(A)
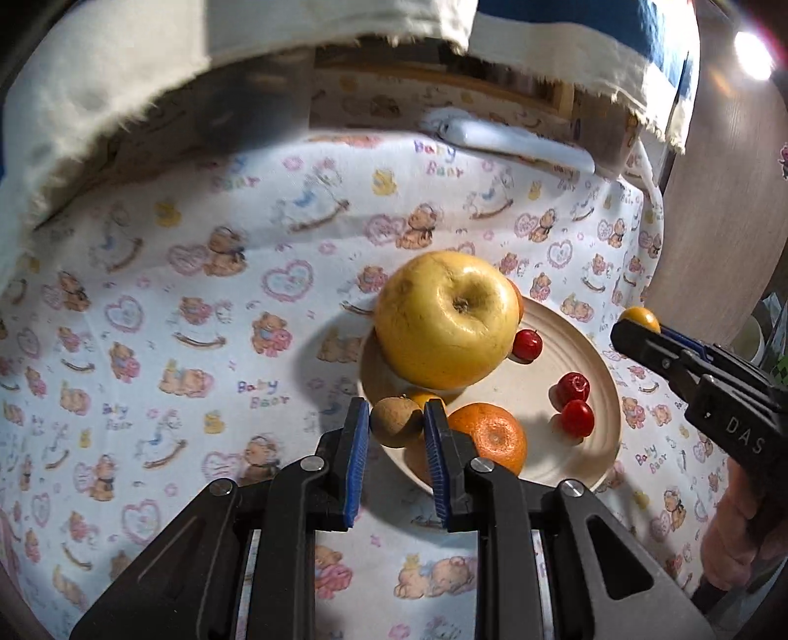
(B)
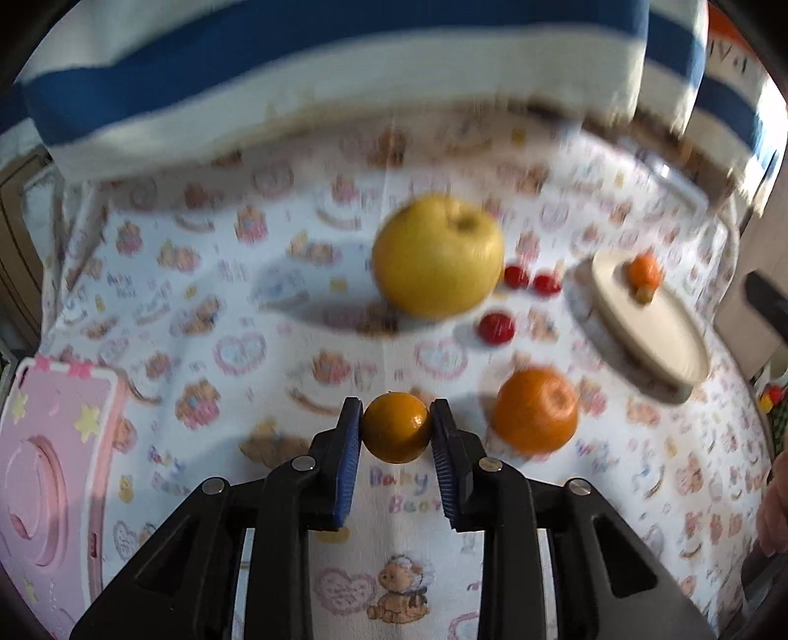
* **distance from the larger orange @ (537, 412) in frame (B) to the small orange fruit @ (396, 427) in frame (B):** 7.5 centimeters
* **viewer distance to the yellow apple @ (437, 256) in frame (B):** 16.6 centimeters
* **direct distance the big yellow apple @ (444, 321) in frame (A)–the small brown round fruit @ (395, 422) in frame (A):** 6.1 centimeters
